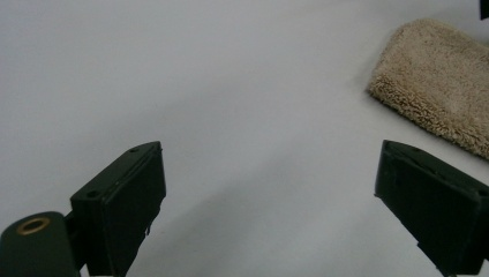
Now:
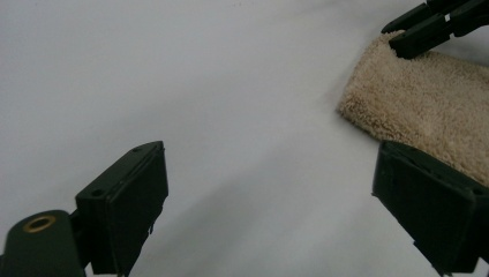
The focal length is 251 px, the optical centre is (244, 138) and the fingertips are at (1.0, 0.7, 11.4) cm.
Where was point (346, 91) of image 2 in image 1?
[376, 73]
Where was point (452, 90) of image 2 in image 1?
[476, 74]
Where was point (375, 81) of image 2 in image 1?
[403, 63]
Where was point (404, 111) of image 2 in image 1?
[431, 90]
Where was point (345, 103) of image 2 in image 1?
[375, 83]
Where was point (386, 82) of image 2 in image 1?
[414, 65]
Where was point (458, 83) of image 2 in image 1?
[482, 68]
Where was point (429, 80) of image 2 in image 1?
[453, 65]
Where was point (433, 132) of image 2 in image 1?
[458, 109]
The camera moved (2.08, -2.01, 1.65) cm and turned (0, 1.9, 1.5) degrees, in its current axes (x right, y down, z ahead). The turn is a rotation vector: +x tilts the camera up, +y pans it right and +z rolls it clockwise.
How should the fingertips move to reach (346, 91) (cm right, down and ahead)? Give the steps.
Same point in image 1: (376, 73)
Lens distortion: small
With the camera's turn undone = (376, 73) rotated by (0, -1.9, -1.5) degrees = (364, 71)
Shift in y = 71 - 91 = -20 px
Pixels from centre = 71 - 138 = -67 px
Depth = (focal length × move down - pixels from centre × move ahead) / shift = (251 × (-2.01) - (-67) × 1.65) / (-20) = (-504.51 - (-110.55)) / (-20) = -393.96 / (-20) = 19.7 cm
Right of the camera = (x - centre x) × depth / focal length = (346 - 244) × 19.7 / 251 = 8.0 cm
Down from the camera = (y - centre y) × depth / focal length = (91 - 138) × 19.7 / 251 = -3.7 cm
From the fingertips = (right, down, depth) - fingertips = (8.0, -3.7, 19.7) - (1.0, 0.7, 11.4) = (7.0, -4.4, 8.3) cm
Between the fingers? no
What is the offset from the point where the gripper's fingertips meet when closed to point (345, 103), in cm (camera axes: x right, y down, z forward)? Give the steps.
Same point in image 1: (375, 83)
Lens distortion: small
With the camera's turn undone = (375, 83) rotated by (0, -1.9, -1.5) degrees = (363, 81)
Shift in y = 81 - 103 = -22 px
Pixels from centre = 81 - 138 = -57 px
Depth = (focal length × move down - pixels from centre × move ahead) / shift = (251 × (-2.01) - (-57) × 1.65) / (-22) = (-504.51 - (-94.05)) / (-22) = -410.46 / (-22) = 18.7 cm
Right of the camera = (x - centre x) × depth / focal length = (345 - 244) × 18.7 / 251 = 7.5 cm
Down from the camera = (y - centre y) × depth / focal length = (103 - 138) × 18.7 / 251 = -2.6 cm
From the fingertips = (right, down, depth) - fingertips = (7.5, -2.6, 18.7) - (1.0, 0.7, 11.4) = (6.5, -3.3, 7.3) cm
Between the fingers? no
